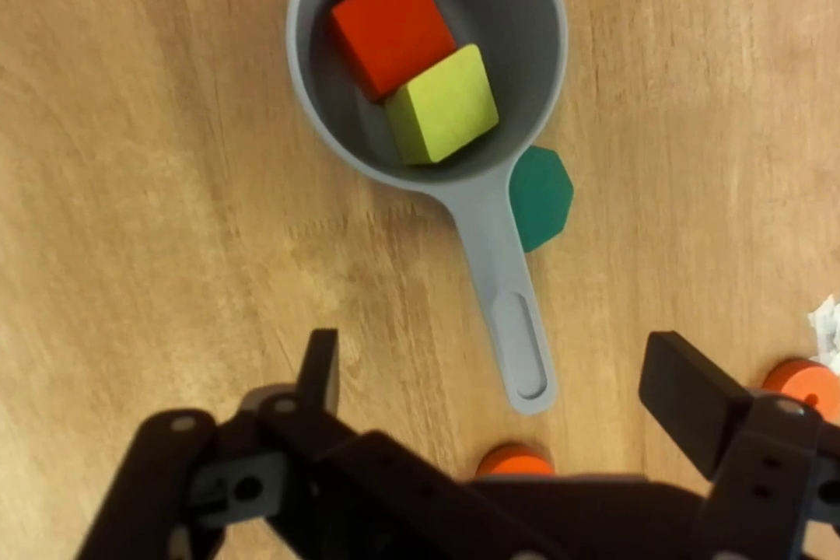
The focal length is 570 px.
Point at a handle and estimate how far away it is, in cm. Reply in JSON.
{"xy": [476, 199], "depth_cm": 17.9}
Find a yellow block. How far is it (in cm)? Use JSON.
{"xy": [441, 110], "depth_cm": 19.2}
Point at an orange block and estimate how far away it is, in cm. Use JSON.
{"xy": [397, 40], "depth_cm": 19.3}
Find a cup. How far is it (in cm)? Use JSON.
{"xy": [517, 28], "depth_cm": 19.9}
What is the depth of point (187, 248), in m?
0.23
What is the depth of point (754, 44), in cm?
24.7
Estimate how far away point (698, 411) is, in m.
0.13
